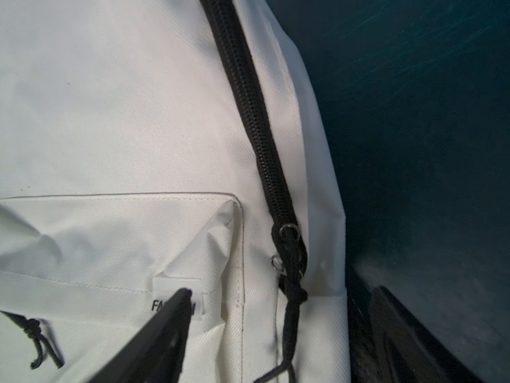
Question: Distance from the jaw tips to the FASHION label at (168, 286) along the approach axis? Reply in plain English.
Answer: The along-axis distance from the fingertips to the FASHION label at (168, 286) works out to 4.4 cm.

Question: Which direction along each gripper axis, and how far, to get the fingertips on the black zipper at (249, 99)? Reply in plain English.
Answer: In the tool frame, the offset from the fingertips to the black zipper at (249, 99) is 1.7 cm left, 6.9 cm up and 4.9 cm forward.

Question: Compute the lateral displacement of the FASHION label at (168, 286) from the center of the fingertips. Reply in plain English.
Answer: The off-center distance of the FASHION label at (168, 286) from the gripper centerline is 7.2 cm left.

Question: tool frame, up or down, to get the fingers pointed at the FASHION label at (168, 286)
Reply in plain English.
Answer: In the gripper's own frame, the vertical direction toward the FASHION label at (168, 286) is down.

